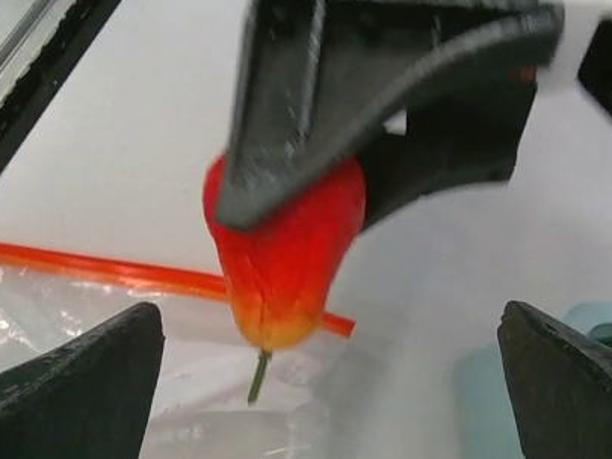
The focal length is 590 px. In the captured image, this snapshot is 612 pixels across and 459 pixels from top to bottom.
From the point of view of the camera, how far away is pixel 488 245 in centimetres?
48.9

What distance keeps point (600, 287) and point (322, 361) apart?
0.285m

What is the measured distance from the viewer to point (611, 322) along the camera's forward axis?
12.90 inches

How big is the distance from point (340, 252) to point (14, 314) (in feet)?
0.759

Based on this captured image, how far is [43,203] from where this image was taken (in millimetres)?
370

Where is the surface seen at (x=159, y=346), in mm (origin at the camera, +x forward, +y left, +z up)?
(147, 36, -29)

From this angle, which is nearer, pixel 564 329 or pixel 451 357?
pixel 564 329

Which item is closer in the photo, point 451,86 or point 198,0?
point 451,86

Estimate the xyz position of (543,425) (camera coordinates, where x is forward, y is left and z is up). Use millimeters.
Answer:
(116, -48, -40)

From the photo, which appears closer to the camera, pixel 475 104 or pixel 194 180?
pixel 475 104

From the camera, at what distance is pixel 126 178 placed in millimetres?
392

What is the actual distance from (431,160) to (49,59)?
27.8 centimetres

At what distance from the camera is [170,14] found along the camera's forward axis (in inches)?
16.97

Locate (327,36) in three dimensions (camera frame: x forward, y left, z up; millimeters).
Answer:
(200, -7, 64)

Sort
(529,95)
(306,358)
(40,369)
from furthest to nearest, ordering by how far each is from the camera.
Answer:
1. (306,358)
2. (529,95)
3. (40,369)

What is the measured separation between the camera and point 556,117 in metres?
0.554

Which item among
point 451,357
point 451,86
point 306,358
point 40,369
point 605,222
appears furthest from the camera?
point 605,222

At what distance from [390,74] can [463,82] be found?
0.079 ft

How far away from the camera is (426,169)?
24.8cm

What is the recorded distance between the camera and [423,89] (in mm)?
188

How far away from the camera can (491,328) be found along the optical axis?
0.471m

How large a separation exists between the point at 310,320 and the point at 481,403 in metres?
0.249

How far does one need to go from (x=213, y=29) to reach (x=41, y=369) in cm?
38.1
